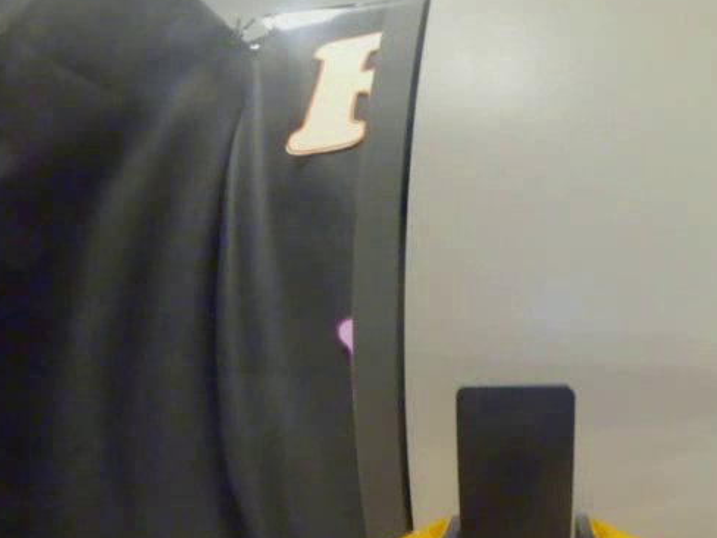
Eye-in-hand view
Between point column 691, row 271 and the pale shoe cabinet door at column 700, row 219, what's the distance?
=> about 2.2 centimeters
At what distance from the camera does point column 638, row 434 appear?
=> about 12.6 centimeters
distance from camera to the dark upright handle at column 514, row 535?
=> about 10.7 centimeters
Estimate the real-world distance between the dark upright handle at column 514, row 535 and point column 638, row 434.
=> about 5.8 centimeters
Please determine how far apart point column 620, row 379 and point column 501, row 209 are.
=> about 7.5 centimeters
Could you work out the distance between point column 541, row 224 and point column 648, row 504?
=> about 11.7 centimeters
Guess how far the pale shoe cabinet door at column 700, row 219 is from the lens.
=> about 13.1 centimeters
